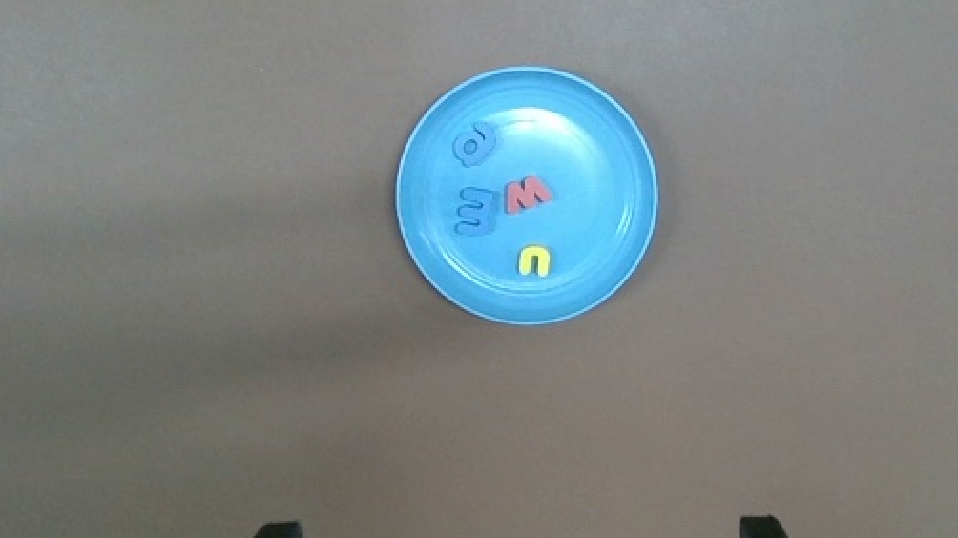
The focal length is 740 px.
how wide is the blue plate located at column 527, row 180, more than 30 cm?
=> No
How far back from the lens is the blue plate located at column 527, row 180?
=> I'd say 57.3 cm.
